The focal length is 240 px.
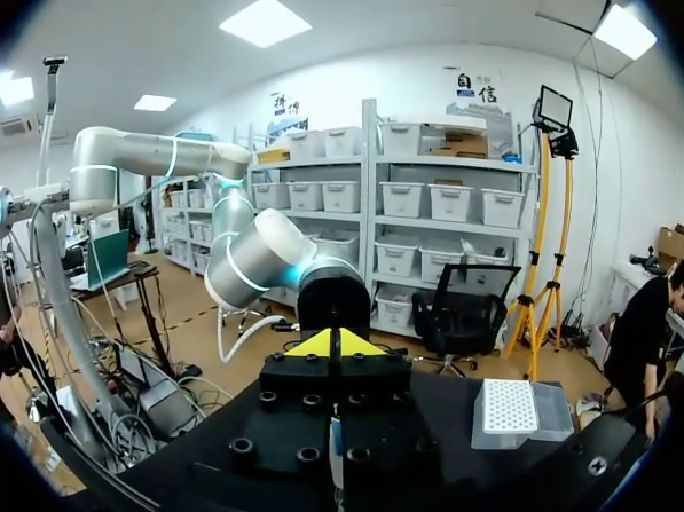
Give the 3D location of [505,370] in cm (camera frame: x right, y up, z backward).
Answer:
(117.1, -83.5, -129.3)

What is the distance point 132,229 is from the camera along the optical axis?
443.8 centimetres

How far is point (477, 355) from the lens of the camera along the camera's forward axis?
59.56 inches

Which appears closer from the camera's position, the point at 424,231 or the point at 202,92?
the point at 424,231

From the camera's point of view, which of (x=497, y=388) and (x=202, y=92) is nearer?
(x=497, y=388)

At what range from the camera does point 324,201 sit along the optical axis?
1797 millimetres

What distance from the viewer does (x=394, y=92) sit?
178.7 cm

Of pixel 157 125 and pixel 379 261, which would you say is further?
pixel 157 125

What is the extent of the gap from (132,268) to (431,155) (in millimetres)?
2015

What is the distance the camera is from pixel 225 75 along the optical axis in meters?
2.083

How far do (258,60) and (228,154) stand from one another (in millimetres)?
2357

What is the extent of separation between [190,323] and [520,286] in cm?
275.4

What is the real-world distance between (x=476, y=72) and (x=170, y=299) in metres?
3.897

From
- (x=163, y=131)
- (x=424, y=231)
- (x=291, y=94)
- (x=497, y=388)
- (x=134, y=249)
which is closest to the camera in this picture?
(x=497, y=388)

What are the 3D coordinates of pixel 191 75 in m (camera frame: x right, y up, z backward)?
(-1.819, 2.170, -1.873)

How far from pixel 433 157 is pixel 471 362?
4.699 ft

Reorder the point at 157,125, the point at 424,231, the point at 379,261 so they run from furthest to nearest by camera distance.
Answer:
the point at 157,125 > the point at 424,231 > the point at 379,261

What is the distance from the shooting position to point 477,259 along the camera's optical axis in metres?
1.322

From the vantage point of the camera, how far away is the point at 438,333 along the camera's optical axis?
1110 mm

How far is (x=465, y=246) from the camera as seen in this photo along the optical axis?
4.456 ft

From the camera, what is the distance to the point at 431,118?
4.433 feet

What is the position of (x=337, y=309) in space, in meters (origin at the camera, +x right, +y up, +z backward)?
(-0.004, -0.048, -0.213)

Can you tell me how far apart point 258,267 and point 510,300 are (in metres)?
1.655
